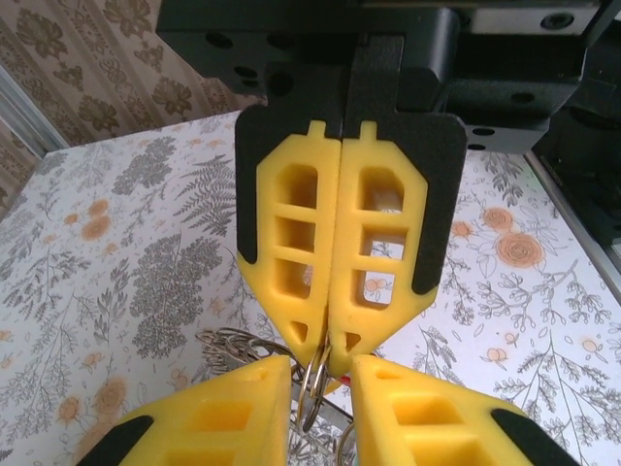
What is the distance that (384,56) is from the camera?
0.079 metres

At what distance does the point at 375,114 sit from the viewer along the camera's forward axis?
0.269 feet

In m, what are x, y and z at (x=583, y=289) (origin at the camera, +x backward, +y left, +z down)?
(-0.311, -0.224, 0.047)

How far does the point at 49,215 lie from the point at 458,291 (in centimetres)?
54.8

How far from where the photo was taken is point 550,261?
0.334 meters

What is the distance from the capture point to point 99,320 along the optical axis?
39.4 centimetres

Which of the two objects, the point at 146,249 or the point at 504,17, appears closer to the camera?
the point at 504,17

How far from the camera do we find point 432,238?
0.085m

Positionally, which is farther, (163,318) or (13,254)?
(13,254)

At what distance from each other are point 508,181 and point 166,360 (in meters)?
0.390

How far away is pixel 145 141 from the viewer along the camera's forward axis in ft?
1.996

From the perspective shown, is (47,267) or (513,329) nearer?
(513,329)

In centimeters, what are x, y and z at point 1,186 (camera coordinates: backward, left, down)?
(-60.1, 50.1, -7.5)

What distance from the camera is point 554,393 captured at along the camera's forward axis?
26.8cm

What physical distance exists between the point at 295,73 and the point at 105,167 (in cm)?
59.2

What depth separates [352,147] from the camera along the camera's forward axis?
0.279 ft

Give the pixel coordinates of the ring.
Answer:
(313, 383)

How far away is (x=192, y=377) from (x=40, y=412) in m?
0.146
